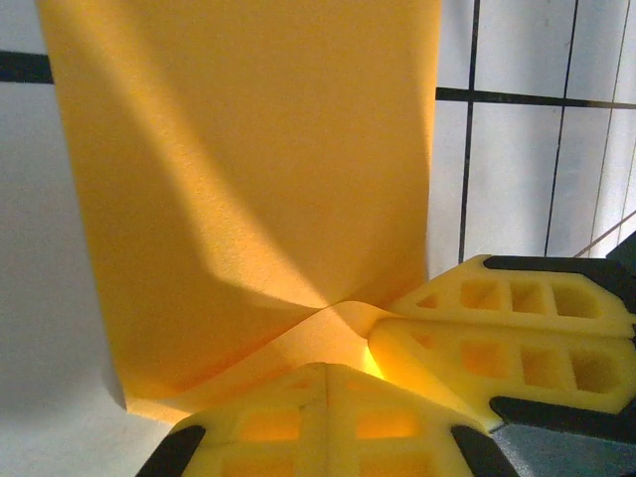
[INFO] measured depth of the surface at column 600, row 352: 93 mm
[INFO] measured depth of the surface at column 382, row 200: 113 mm
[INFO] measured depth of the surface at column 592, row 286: 107 mm
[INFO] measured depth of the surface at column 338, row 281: 107 mm
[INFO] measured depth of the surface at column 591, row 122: 240 mm
